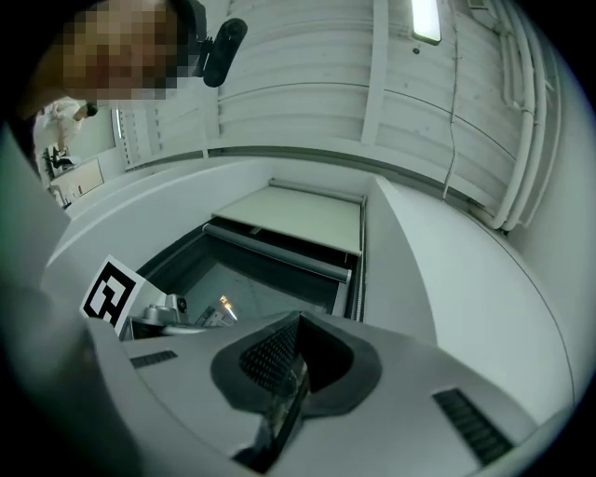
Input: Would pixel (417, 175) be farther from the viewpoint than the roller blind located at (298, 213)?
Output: yes
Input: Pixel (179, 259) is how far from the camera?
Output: I'd estimate 45.6 centimetres.
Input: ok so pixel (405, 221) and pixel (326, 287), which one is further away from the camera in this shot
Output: pixel (326, 287)
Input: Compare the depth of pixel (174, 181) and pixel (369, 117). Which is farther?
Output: Pixel (369, 117) is the farther one.
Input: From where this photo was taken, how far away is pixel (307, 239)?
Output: 56.4 centimetres, roughly.
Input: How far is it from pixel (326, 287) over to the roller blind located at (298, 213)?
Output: Straight line: 41.7 centimetres.
